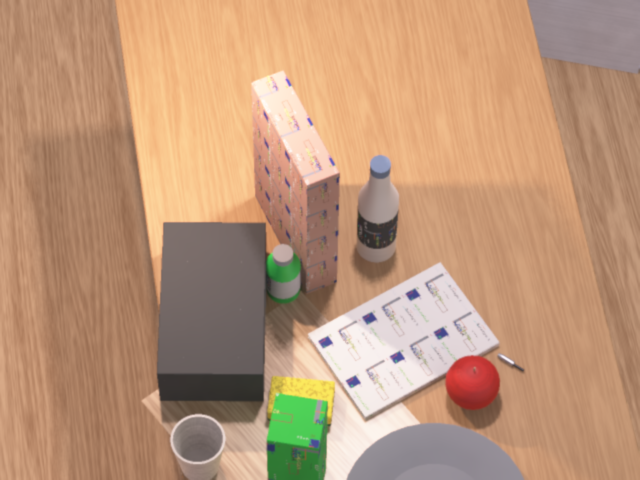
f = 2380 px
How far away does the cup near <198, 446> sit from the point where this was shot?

3.41 m

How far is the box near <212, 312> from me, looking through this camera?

3.44 m

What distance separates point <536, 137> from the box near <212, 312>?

0.62 m

